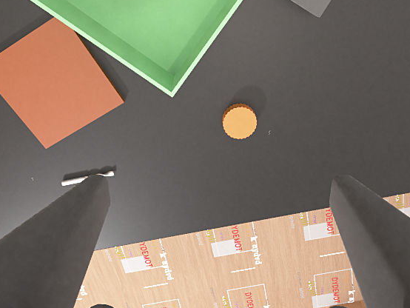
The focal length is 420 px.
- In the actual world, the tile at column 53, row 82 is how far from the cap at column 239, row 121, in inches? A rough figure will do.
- 8 in
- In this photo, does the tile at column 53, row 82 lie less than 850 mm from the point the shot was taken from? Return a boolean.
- True
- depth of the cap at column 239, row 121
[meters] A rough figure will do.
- 0.45 m
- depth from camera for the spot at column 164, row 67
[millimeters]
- 436 mm
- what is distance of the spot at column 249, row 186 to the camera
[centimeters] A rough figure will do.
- 50 cm
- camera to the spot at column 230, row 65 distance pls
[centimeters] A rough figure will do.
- 44 cm
